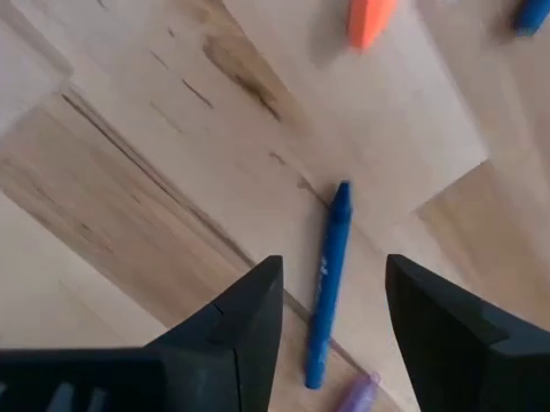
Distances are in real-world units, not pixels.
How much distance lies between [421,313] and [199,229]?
7.8 cm

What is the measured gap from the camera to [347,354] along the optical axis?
0.513ft

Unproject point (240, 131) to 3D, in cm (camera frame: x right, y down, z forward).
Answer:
(-1.1, -2.4, 11.8)

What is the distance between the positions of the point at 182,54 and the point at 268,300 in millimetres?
74

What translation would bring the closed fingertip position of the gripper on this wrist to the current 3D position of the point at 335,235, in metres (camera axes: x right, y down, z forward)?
(0.003, -0.008, 0.023)

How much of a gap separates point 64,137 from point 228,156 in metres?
0.05

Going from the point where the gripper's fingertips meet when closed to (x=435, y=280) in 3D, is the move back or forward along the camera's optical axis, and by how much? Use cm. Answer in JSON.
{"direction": "back", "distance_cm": 2.4}

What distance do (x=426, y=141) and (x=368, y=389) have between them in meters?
0.11

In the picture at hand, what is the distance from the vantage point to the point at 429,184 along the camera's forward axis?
130 millimetres

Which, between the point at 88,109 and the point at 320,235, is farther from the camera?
the point at 320,235

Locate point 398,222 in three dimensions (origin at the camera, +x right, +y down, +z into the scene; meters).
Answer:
(0.046, 0.006, 0.134)

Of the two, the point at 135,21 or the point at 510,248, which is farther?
the point at 510,248

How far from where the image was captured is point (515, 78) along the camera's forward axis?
11.8 cm

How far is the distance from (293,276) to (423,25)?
95mm

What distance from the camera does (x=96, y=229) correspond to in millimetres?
126

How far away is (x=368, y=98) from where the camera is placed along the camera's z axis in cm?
11.7

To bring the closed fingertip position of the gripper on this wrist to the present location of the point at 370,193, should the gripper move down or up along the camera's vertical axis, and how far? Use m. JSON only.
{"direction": "up", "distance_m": 0.023}

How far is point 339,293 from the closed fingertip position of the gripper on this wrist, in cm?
4.0

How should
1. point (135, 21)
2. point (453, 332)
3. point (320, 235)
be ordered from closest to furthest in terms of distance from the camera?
point (453, 332), point (135, 21), point (320, 235)

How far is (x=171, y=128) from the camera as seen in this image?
0.12 meters

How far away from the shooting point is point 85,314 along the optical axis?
13.7 centimetres

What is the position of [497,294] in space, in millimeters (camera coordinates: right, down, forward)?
(96, 38, 152)

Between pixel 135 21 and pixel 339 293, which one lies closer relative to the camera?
pixel 135 21

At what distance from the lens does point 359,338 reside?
0.15 meters

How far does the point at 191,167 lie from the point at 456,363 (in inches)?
3.59

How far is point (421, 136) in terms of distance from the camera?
123mm

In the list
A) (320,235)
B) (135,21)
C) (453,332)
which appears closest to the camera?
(453,332)
